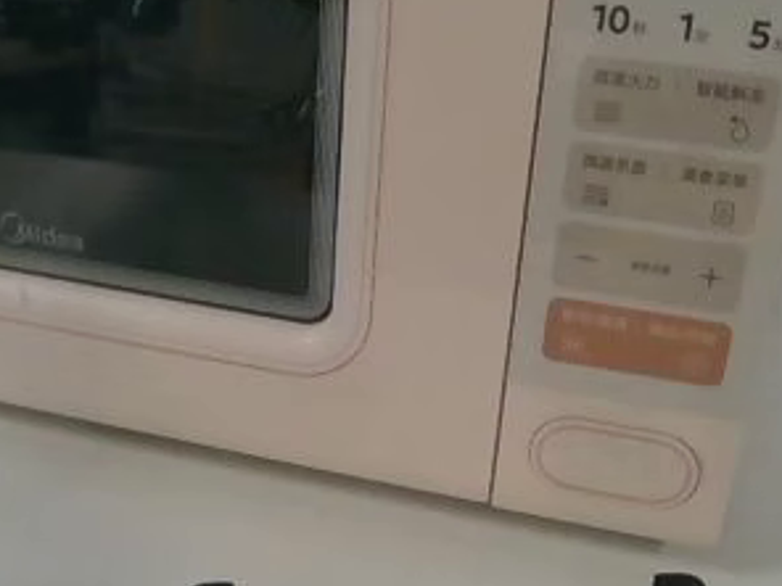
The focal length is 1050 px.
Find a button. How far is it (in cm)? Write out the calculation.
Pixel: (645, 468)
Edge pixels: (532, 445), (698, 478)
Span in pixels = √((698 − 532)² + (478 − 445)²) = 169 px
Actual span ≈ 5.7 cm
Depth = focal length × actual span / span in pixels = 1050 × 5.7 / 169 = 35.4 cm
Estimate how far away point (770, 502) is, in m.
0.418
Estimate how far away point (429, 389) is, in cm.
36.7
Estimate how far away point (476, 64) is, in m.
0.322
